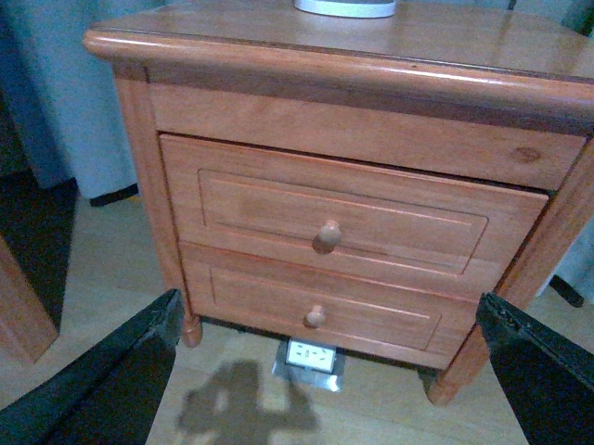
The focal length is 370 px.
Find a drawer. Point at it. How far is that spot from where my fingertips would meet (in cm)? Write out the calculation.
Where the fingertips would meet: pixel (329, 305), depth ~ 10.2 cm
Drawer: pixel (438, 235), depth ~ 36.7 cm
Ahead = object depth - fingertip depth = 36.7 - 10.2 = 26.5 cm
Right of the fingertips ~ 13.2 cm
Down from the fingertips ~ -1.3 cm
Total distance = sqrt(ahead**2 + right**2 + down**2) = sqrt(26.5**2 + 13.2**2 + (-1.3)**2) = 29.6 cm
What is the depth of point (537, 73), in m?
0.262
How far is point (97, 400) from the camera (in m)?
0.065
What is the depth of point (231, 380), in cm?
60.1
